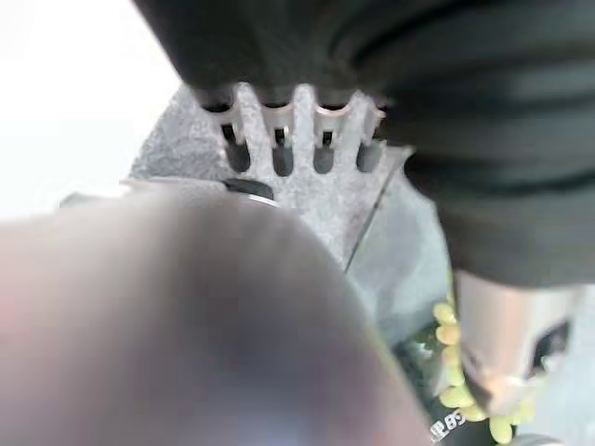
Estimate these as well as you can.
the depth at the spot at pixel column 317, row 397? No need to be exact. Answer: 10 centimetres.
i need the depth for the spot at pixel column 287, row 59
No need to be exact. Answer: 7 centimetres.
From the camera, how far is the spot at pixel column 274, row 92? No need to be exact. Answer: 8 centimetres.
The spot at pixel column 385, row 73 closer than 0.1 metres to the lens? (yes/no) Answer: Yes.
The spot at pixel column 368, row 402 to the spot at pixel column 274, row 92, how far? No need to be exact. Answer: 11 centimetres.
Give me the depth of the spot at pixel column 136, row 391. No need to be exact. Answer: 8 centimetres.
